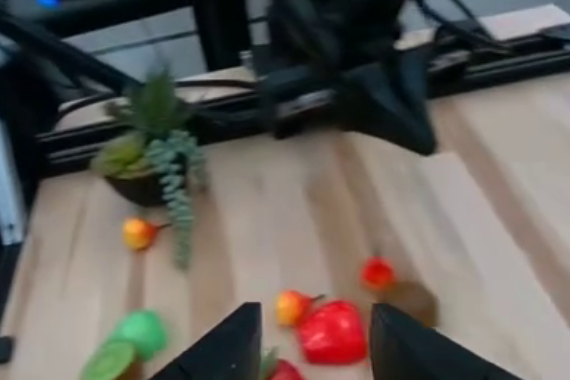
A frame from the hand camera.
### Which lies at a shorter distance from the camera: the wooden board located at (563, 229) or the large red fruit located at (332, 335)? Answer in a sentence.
In this photo, of the wooden board located at (563, 229) and the large red fruit located at (332, 335), the one closer to the camera is the large red fruit.

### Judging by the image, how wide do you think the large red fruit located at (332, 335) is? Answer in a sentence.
The width of the large red fruit located at (332, 335) is 5.1 cm.

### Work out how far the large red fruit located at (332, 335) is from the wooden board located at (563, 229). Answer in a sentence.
The straight-line distance between the large red fruit located at (332, 335) and the wooden board located at (563, 229) is 25.0 cm.

